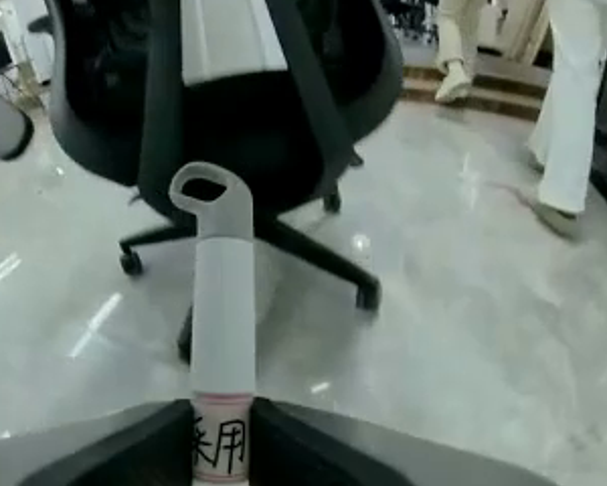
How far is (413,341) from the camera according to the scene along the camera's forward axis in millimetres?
635

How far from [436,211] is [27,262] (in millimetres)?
1407

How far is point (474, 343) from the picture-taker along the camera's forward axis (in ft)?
2.06

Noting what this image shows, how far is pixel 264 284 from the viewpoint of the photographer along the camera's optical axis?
75.3cm

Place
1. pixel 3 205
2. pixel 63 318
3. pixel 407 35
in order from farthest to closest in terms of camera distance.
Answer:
pixel 407 35
pixel 3 205
pixel 63 318

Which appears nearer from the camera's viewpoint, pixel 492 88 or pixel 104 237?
pixel 104 237

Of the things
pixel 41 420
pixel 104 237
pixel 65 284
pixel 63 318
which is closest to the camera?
pixel 41 420

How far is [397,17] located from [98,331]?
505.5cm

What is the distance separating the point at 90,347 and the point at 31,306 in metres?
0.29

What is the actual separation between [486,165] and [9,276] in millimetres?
1928

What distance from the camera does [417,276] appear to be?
0.78 m

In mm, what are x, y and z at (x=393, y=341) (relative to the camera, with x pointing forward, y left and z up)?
(635, -194, -203)

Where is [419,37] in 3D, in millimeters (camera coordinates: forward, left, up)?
(3428, -1533, 2506)

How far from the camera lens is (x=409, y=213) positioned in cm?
99.3

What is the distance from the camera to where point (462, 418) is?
50.7cm

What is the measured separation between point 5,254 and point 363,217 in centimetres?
131.7

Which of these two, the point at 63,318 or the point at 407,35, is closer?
the point at 63,318

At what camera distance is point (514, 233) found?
0.92 m

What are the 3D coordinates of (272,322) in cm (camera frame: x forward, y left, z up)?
(66.2, 6.6, -17.7)

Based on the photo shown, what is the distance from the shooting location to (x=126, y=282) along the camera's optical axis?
0.74 metres

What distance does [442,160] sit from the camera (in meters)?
1.31

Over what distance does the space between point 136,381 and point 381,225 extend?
2.559 ft

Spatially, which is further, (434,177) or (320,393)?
(434,177)
